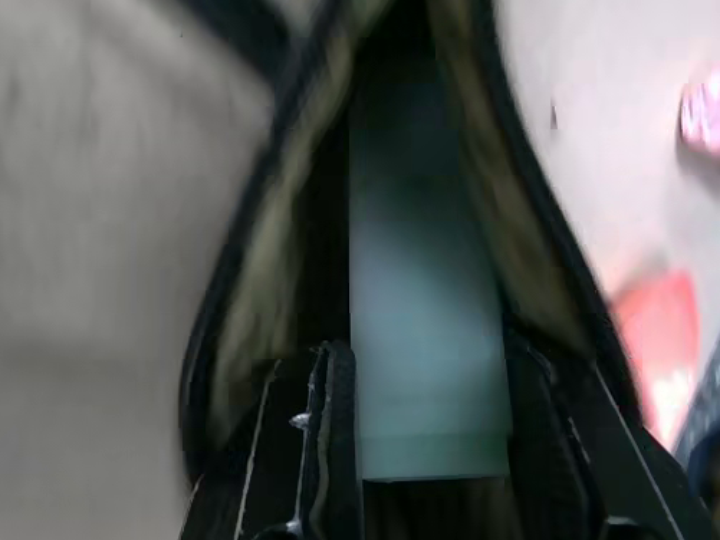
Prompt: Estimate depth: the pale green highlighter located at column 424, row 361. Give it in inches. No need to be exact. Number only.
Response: 3

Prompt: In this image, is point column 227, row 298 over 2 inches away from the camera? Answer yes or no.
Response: Yes.

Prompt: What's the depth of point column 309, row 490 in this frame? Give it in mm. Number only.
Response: 61

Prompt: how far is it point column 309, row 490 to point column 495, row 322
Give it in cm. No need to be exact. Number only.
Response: 4

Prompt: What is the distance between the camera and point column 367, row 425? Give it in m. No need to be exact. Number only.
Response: 0.08

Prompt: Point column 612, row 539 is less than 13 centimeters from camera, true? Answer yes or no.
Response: Yes.

